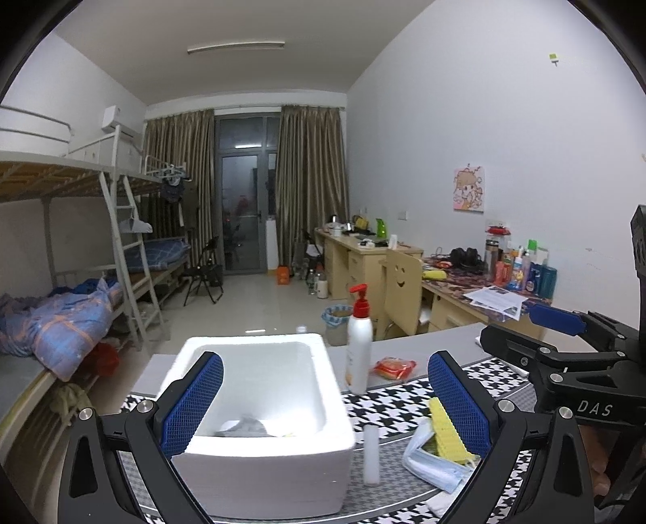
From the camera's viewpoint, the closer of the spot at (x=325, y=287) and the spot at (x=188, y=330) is the spot at (x=188, y=330).
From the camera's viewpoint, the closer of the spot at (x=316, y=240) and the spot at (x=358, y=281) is the spot at (x=358, y=281).
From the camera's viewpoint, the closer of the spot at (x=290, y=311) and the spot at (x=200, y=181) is the spot at (x=290, y=311).
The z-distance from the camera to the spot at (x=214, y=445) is 0.14 metres.
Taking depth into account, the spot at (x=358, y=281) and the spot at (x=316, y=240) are 1.82 metres apart.
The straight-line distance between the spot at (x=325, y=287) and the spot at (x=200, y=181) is 2.49 metres.
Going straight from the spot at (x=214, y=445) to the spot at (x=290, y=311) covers 2.48 metres.
